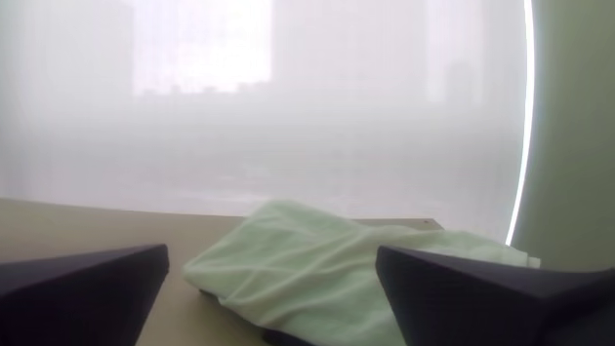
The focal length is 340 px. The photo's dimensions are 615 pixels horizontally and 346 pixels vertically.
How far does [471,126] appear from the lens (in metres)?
0.669

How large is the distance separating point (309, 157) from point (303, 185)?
59 millimetres

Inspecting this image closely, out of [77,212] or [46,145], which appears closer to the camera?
[77,212]

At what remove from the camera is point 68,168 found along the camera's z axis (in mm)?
638

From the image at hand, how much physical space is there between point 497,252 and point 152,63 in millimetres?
659

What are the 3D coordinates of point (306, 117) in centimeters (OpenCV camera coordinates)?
(-0.2, -10.8, 64.6)

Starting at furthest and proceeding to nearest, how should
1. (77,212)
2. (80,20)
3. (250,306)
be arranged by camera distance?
(80,20)
(77,212)
(250,306)

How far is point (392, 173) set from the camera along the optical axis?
680mm

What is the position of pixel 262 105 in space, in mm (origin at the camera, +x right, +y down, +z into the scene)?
(-87, -130, 636)

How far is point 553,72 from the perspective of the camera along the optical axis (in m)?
0.593

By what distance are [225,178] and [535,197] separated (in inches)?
28.46

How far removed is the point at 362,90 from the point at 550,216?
532 millimetres

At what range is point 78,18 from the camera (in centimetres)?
56.4

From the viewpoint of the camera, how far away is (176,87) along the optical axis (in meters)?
0.617

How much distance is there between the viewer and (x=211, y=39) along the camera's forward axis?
60.2 cm

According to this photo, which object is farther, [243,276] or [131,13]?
[131,13]

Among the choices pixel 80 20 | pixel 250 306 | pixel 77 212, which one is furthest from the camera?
pixel 80 20

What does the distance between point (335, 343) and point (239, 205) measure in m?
0.483

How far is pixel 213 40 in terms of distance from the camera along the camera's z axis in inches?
23.74

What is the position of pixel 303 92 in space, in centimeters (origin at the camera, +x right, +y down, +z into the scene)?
(-0.7, -15.6, 63.6)

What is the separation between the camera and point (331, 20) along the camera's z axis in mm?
609

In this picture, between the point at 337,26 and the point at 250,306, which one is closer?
the point at 250,306

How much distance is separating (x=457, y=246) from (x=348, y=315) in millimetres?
124
